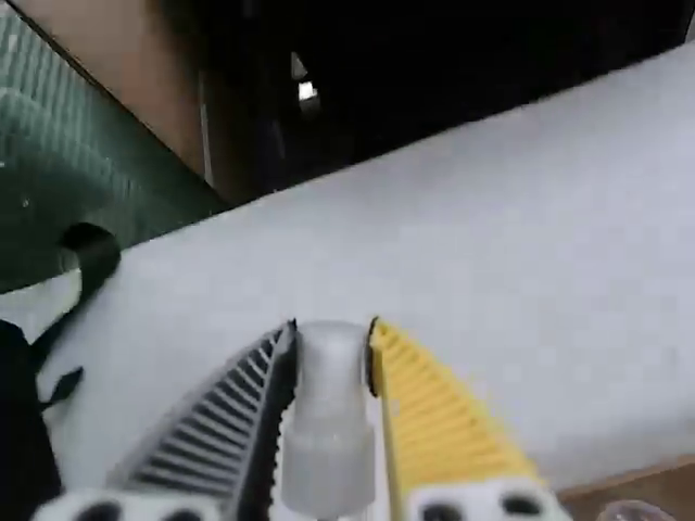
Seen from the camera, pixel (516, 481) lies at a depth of 7.7cm.
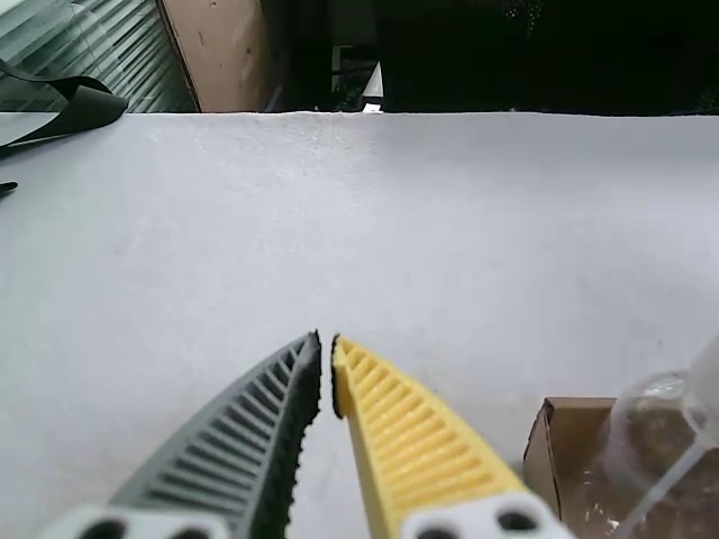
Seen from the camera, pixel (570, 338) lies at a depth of 24.7cm.
